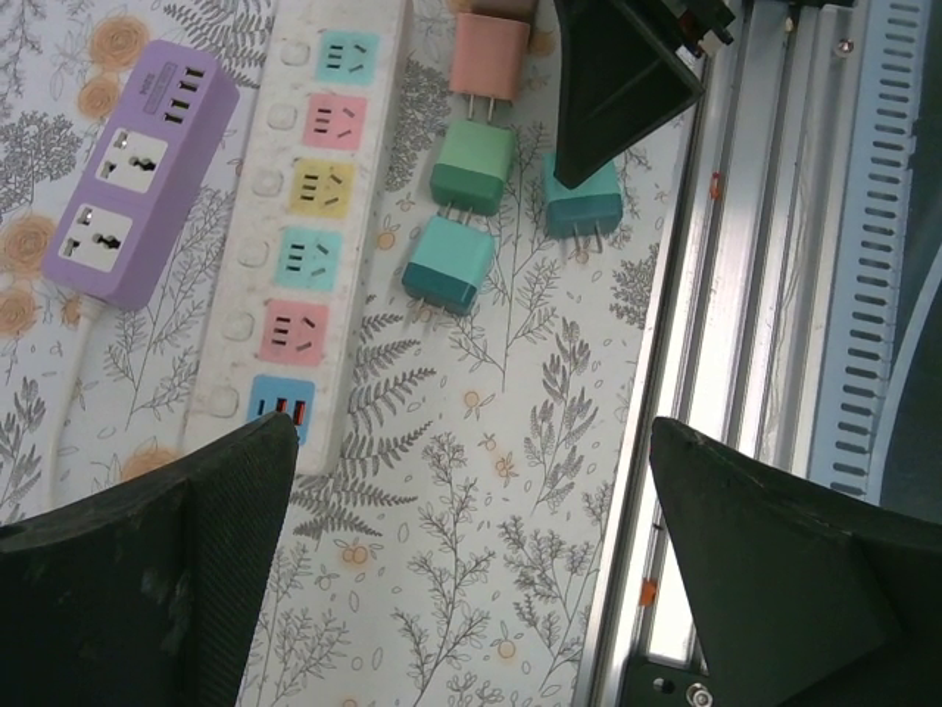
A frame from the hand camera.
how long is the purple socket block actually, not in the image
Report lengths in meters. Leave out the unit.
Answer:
0.159
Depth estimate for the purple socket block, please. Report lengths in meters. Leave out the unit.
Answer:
0.327
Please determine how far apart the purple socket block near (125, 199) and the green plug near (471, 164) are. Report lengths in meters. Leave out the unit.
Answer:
0.199
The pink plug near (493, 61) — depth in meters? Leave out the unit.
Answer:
0.333
